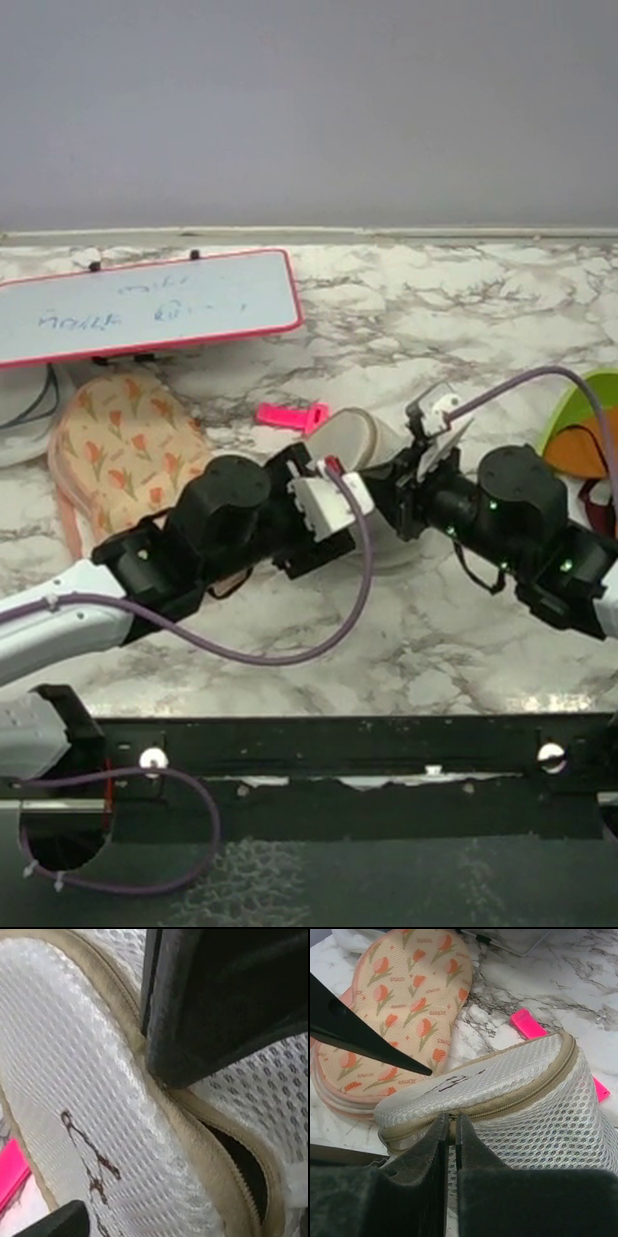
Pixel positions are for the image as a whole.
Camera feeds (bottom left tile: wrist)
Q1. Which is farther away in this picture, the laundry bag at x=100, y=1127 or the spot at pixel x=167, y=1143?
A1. The laundry bag at x=100, y=1127, it's more distant.

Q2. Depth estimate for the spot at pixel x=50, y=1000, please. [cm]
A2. About 15.1 centimetres from the camera.

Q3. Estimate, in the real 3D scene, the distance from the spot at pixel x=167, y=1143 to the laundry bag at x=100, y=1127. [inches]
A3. That's roughly 1.3 inches.

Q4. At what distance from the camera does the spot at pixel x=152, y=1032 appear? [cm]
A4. 11.1 centimetres, roughly.

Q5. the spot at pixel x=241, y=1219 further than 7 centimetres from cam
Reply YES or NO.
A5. YES.

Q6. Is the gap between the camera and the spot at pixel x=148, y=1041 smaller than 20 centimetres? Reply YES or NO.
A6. YES.

